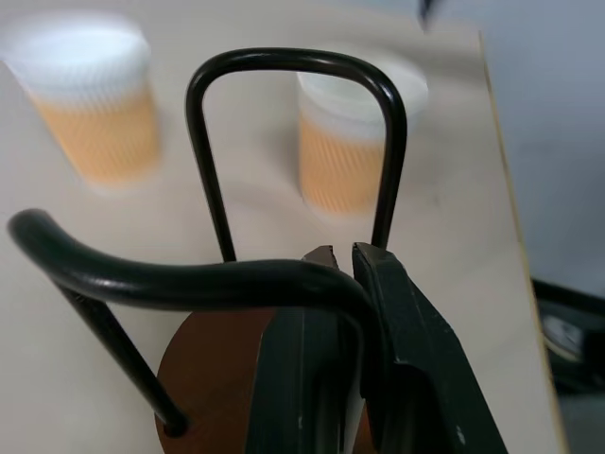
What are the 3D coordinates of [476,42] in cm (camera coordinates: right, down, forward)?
(21.5, -23.0, 45.3)

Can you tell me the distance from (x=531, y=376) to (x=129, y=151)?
0.263 meters

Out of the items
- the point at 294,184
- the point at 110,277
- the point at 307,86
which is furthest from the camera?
the point at 294,184

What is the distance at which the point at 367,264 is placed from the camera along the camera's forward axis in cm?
7.8

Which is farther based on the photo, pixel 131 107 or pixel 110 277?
pixel 131 107

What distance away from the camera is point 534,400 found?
0.585 ft

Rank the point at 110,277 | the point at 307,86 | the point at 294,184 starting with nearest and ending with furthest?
the point at 110,277
the point at 307,86
the point at 294,184

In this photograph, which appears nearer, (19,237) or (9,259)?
(19,237)

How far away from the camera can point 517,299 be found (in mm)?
216

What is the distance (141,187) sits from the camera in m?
0.255

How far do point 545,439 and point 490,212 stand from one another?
0.478 ft

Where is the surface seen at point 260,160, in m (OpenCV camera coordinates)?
(-0.031, -0.051, 0.278)

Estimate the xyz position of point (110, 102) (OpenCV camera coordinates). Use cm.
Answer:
(-10.9, -7.2, 21.0)

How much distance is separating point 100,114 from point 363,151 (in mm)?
152

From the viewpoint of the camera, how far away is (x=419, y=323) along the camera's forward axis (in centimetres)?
6.5

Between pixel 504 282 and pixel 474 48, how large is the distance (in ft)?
1.122

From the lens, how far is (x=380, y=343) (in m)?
0.063

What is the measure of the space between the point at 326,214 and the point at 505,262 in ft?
0.385

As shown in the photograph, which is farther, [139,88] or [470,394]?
[139,88]

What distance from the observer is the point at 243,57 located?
10.8 centimetres

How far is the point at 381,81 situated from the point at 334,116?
0.349 feet

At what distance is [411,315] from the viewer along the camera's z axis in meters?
0.066

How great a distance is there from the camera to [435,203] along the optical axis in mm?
264
